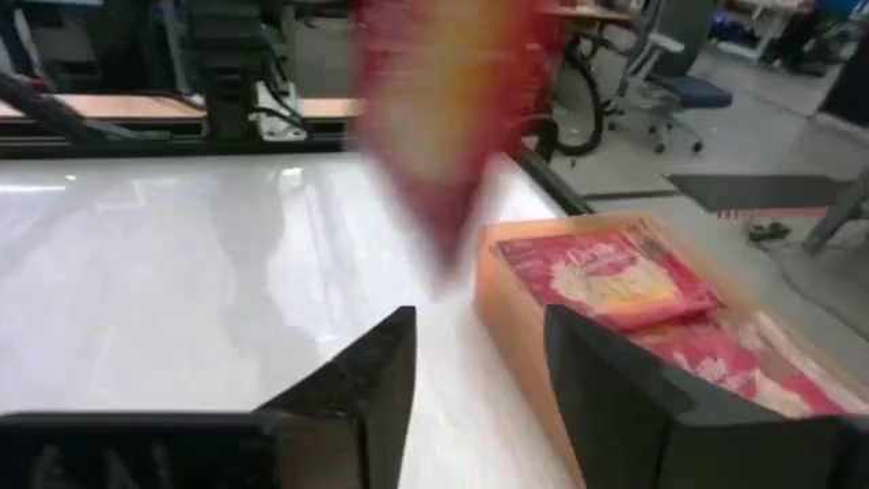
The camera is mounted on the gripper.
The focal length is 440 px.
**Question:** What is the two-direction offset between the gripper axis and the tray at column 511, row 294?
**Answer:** right by 40 mm, down by 83 mm

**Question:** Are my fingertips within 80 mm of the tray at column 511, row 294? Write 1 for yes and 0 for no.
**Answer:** 0

